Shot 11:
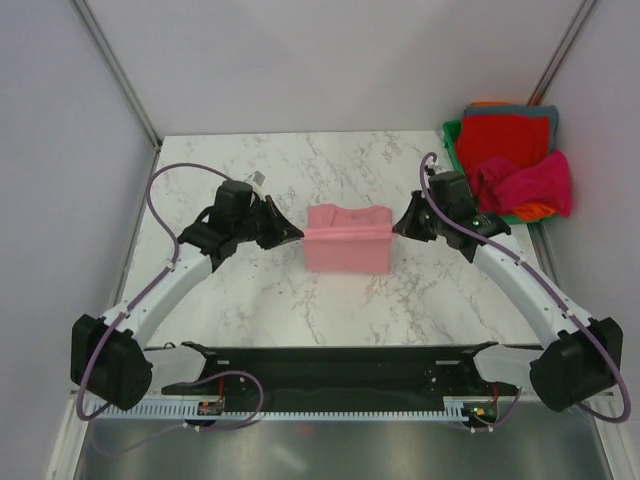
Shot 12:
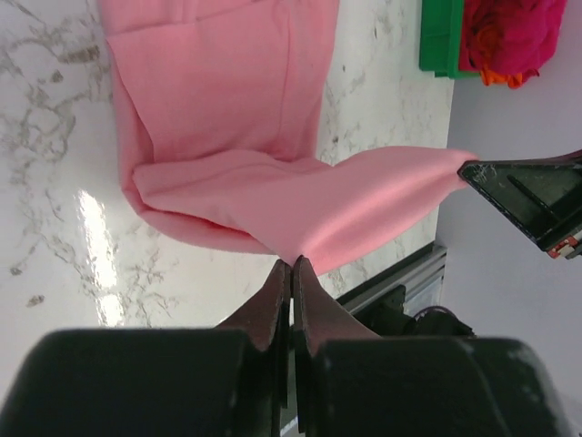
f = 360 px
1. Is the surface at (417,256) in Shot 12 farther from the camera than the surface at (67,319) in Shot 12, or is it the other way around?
the surface at (417,256) in Shot 12
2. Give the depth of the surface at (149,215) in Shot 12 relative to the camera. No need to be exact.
about 261 mm
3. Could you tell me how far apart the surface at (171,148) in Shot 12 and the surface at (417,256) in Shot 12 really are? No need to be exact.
about 573 mm
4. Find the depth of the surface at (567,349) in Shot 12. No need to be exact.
about 688 mm
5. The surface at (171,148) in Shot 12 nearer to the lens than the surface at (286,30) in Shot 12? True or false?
true
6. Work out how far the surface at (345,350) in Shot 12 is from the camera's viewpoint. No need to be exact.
about 33 mm
